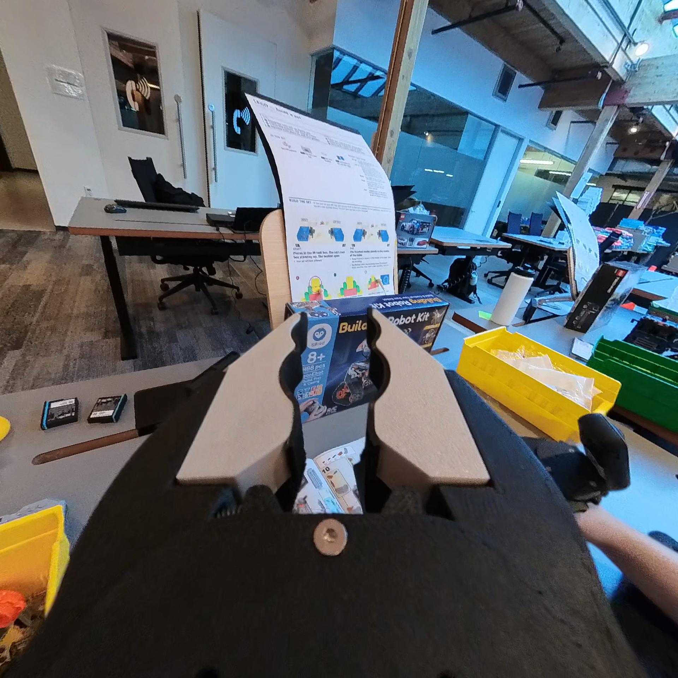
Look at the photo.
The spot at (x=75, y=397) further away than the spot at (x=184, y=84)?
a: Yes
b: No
b
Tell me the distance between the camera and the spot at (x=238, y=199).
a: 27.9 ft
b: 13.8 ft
b
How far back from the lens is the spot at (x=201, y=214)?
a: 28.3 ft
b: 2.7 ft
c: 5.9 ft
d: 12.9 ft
c
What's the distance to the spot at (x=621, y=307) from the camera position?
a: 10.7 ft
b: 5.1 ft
b
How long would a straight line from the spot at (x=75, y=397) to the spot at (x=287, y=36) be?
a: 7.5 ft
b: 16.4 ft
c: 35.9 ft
b
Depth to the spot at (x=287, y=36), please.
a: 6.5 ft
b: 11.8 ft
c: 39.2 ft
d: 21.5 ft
b
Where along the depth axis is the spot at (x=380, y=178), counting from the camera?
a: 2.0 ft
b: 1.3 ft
a
